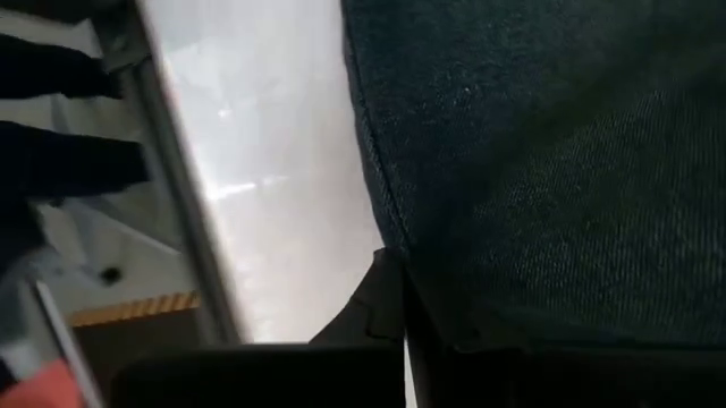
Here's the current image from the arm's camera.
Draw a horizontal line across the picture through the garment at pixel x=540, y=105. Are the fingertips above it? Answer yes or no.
No.

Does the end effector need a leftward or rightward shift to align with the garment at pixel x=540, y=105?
Right.

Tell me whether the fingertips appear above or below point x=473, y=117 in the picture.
Below.

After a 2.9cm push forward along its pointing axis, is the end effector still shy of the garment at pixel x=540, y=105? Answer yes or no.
No.

